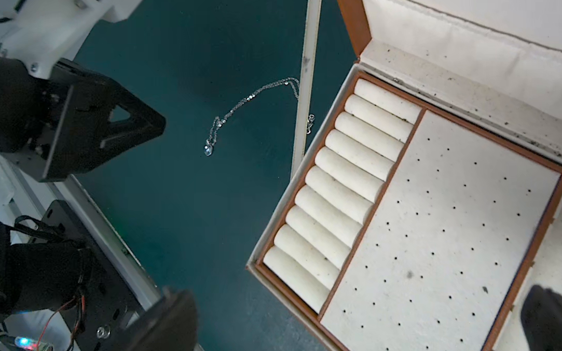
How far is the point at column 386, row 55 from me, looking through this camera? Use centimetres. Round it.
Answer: 25 centimetres
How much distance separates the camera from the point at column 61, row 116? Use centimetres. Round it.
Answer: 25 centimetres
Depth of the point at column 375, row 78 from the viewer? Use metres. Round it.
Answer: 0.25 metres
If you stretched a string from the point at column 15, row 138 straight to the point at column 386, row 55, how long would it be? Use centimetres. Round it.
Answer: 25 centimetres
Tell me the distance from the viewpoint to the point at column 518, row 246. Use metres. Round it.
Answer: 0.18 metres
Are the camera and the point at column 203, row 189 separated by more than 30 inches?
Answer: nope
